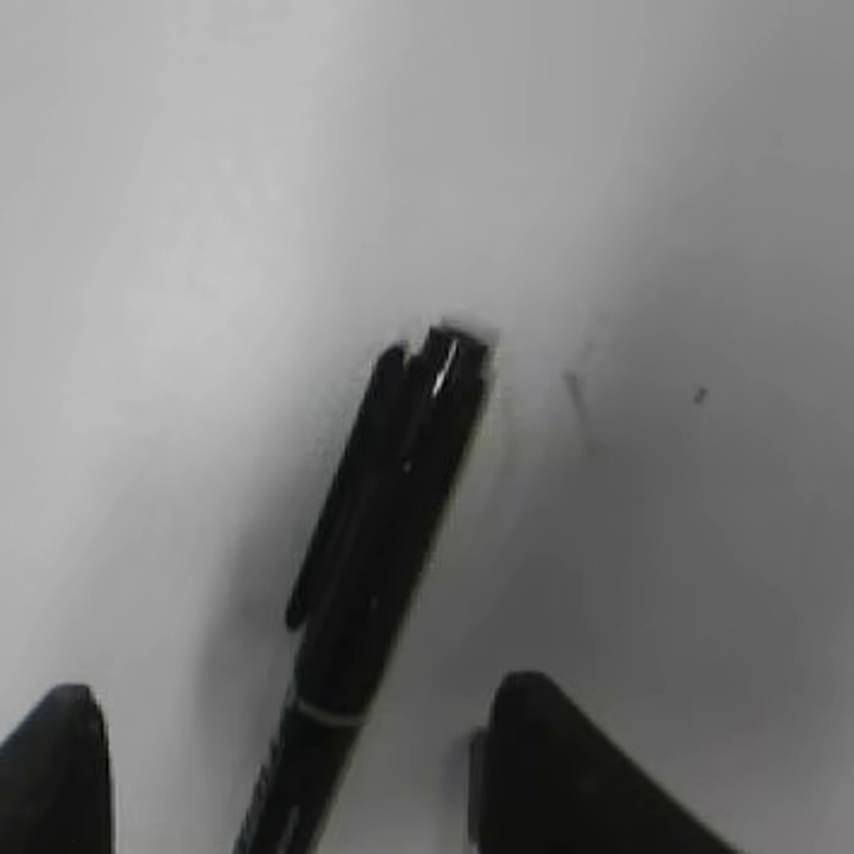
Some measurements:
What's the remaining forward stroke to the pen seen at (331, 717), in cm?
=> 1.6 centimeters
